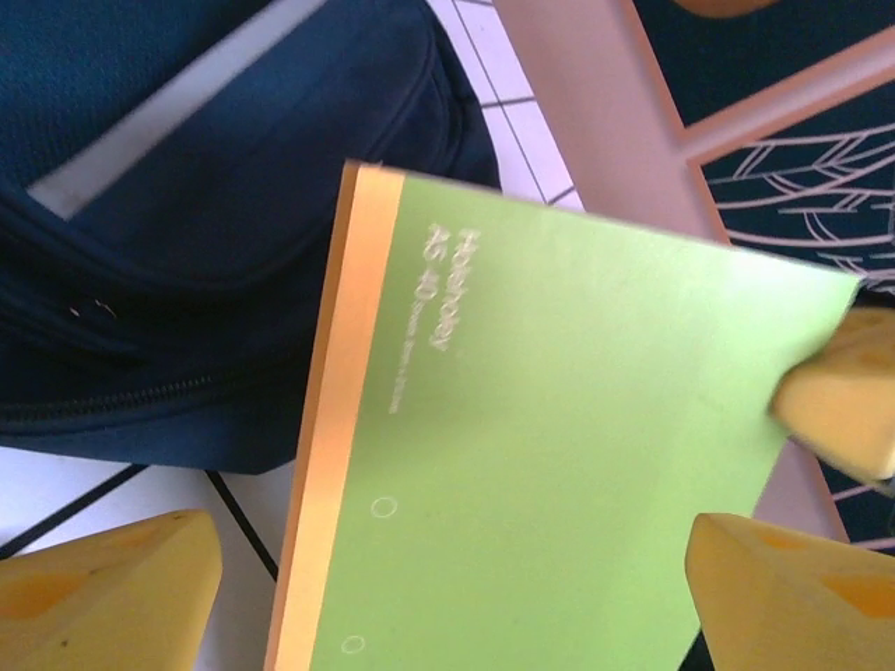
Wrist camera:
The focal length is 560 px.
In the plane at right angles to the fingers, the tool must move to align with the bag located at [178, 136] by 8.0 centimetres left and 5.4 centimetres up.
Depth-wise, along the approach, the bag lies in front of the fingers by 10.1 centimetres.
